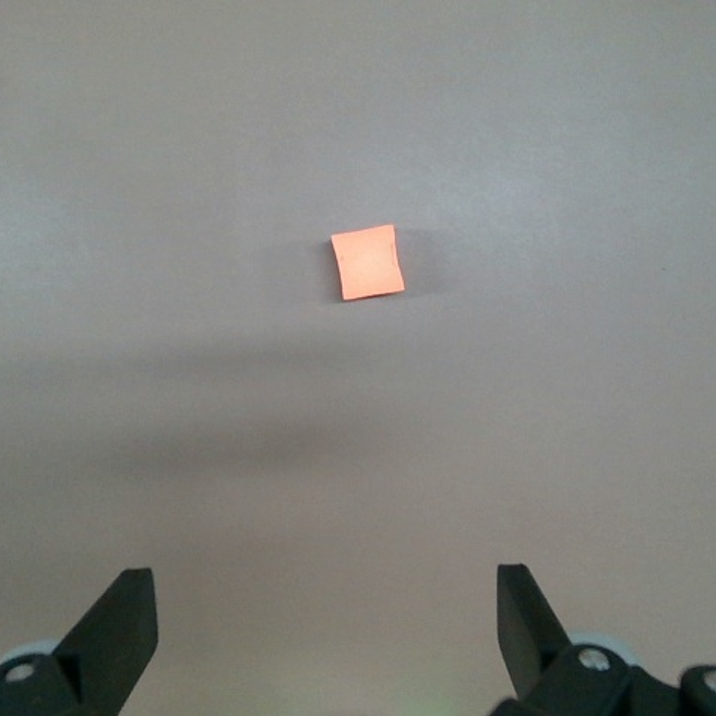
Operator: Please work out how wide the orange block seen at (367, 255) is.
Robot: 5.7 cm
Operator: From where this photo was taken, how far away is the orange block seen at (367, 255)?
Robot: 56.7 cm
